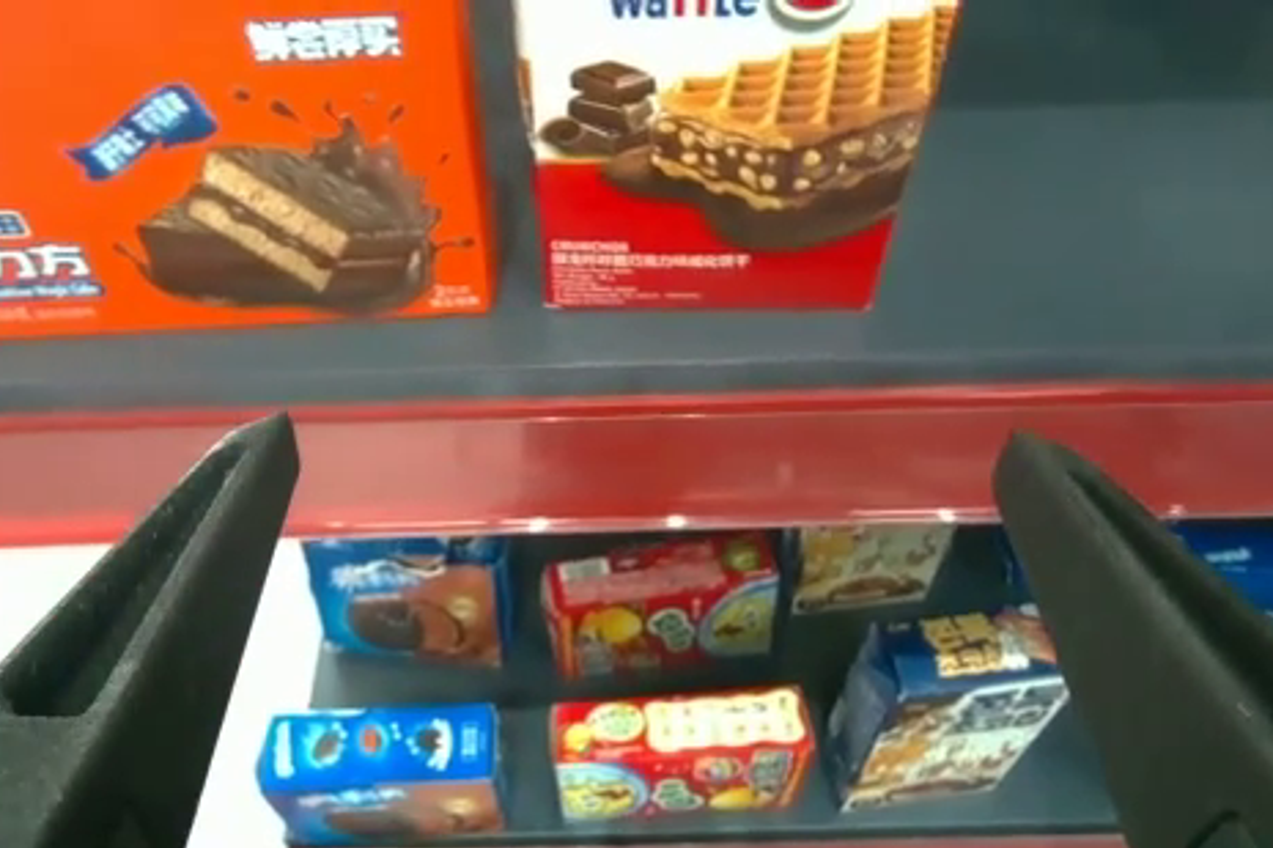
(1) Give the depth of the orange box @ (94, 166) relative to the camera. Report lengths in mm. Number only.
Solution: 212
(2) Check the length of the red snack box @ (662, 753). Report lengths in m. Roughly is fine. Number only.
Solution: 0.14
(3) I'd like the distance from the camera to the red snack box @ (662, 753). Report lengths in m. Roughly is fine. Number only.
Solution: 0.51
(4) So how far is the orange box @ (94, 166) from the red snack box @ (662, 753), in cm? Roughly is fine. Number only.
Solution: 40
